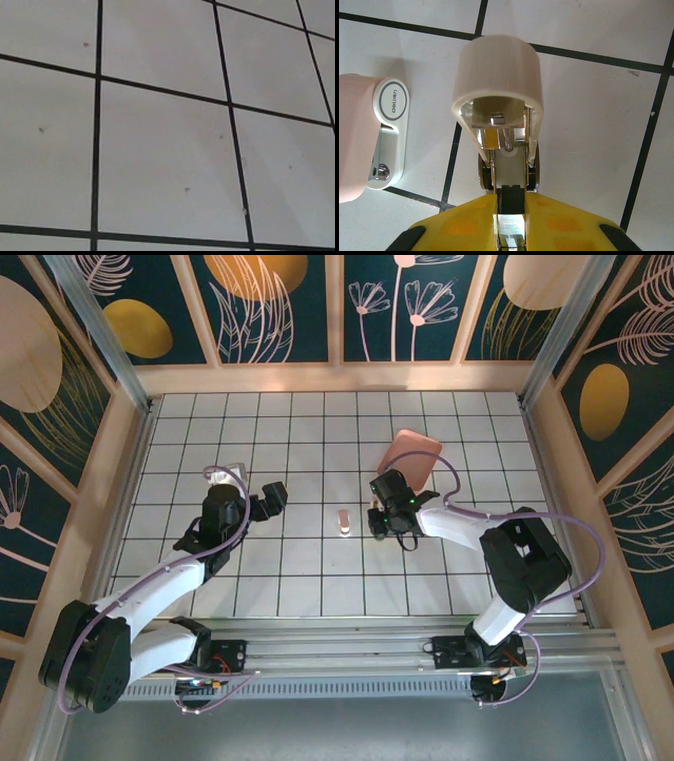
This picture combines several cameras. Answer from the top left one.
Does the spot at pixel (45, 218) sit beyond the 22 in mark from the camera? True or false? False.
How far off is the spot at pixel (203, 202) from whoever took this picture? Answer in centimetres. 28.3 cm.
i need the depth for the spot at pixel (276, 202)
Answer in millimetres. 308 mm.
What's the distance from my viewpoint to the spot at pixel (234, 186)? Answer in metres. 0.298 m.
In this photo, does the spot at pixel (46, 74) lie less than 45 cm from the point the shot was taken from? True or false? True.
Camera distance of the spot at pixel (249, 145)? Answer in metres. 0.320 m.
